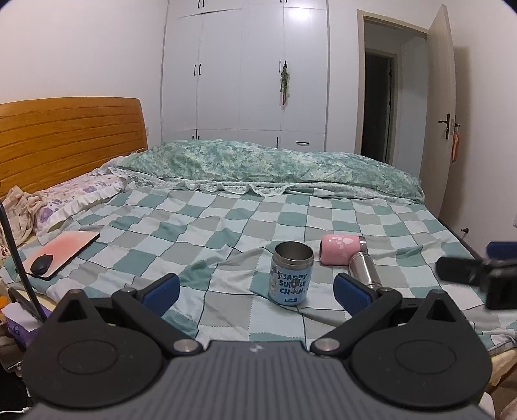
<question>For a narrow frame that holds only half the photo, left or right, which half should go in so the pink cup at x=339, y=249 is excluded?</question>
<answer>Left.</answer>
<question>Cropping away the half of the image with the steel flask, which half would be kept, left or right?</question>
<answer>Left.</answer>
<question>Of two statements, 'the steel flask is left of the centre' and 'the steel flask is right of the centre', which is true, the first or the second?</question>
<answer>The second.</answer>
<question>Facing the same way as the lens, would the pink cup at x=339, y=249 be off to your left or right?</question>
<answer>Right.</answer>
